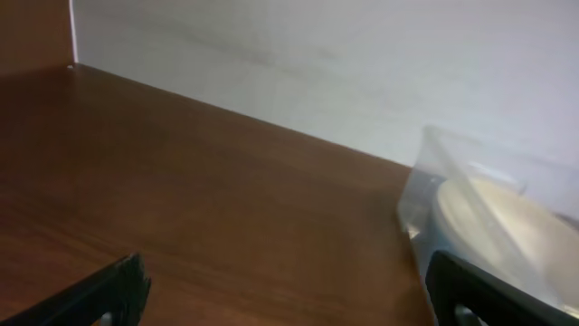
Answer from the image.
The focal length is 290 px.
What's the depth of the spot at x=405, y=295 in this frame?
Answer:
~32.4 cm.
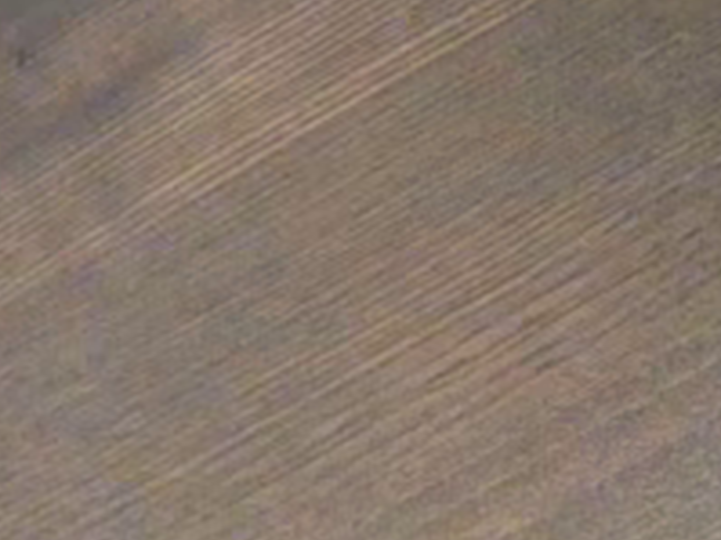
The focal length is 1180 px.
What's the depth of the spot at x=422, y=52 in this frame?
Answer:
~38.6 cm.
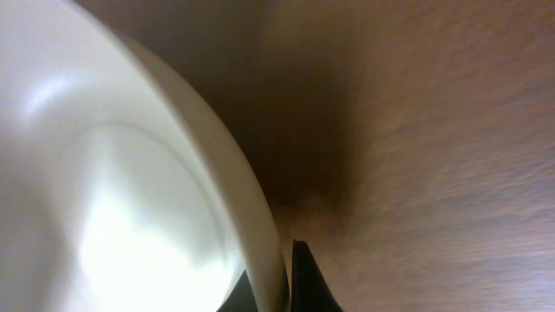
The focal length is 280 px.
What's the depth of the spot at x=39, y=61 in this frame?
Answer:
~13.1 cm.
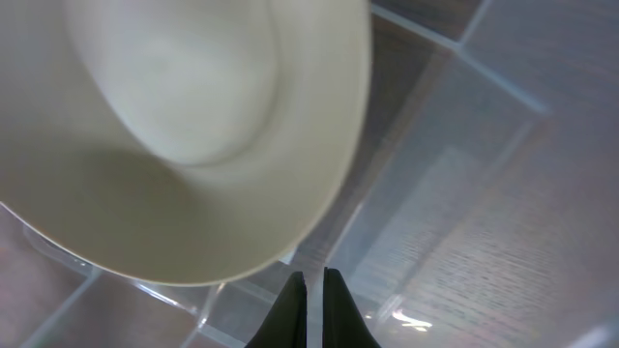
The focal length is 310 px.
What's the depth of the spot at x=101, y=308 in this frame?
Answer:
~30.9 cm.
